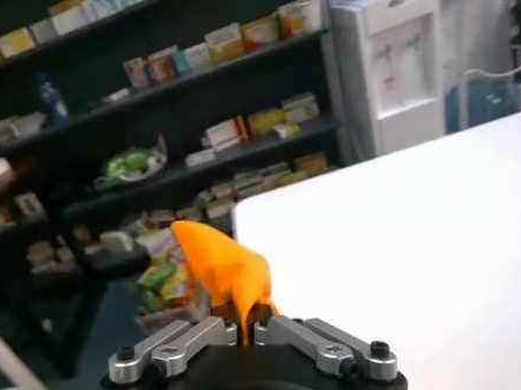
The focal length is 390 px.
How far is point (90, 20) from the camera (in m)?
1.488
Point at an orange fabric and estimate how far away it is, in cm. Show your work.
Location: (230, 269)
Opposite edges: (203, 286), (239, 244)
Apparent span = sqrt((239 - 203)**2 + (286 - 244)**2) = 55 px
Physical span ~ 3.7 cm
Depth = focal length * physical span / apparent span = 390 * 3.7 / 55 = 26.2 cm
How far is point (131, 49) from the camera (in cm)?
174.7
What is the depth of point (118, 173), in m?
1.759
